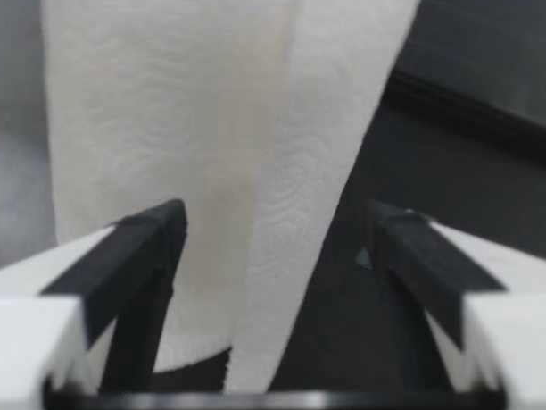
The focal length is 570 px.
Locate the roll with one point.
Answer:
(141, 108)

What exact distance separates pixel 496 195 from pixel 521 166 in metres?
0.070

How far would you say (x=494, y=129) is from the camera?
0.635 m

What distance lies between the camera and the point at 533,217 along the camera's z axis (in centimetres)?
53.5

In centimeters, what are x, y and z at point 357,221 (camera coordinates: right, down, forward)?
(7.1, 1.4, 48.3)

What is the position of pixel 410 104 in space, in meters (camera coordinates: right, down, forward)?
(0.154, -0.113, 0.638)

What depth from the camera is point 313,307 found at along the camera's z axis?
0.409 m

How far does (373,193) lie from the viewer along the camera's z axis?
0.515 meters

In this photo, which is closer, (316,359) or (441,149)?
(316,359)

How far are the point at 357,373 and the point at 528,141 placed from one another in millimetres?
388

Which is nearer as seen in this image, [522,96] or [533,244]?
[533,244]

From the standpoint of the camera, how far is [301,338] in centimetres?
38.8

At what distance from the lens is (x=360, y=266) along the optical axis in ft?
1.465

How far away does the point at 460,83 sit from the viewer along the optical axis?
68.8 centimetres

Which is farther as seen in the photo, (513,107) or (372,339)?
(513,107)

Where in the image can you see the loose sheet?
[328,127]

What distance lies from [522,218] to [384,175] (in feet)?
0.442

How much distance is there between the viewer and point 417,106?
637 millimetres

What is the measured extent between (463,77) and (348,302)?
1.329ft
